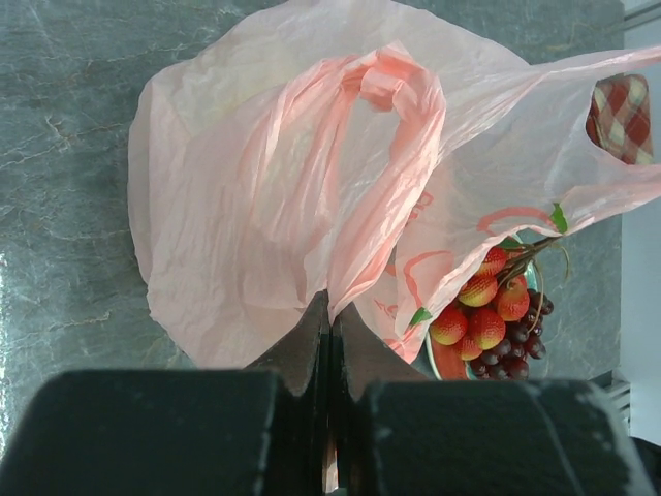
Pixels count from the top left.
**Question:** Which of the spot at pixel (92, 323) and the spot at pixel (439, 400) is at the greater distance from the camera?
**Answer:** spot at pixel (92, 323)

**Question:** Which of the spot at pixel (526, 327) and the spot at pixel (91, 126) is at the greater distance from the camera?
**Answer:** spot at pixel (526, 327)

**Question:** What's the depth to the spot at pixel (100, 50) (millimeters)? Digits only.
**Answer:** 269

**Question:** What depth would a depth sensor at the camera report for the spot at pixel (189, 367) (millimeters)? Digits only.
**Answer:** 305

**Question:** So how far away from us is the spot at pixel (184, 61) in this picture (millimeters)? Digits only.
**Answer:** 290

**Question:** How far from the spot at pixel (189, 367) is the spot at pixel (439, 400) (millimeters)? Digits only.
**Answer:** 307

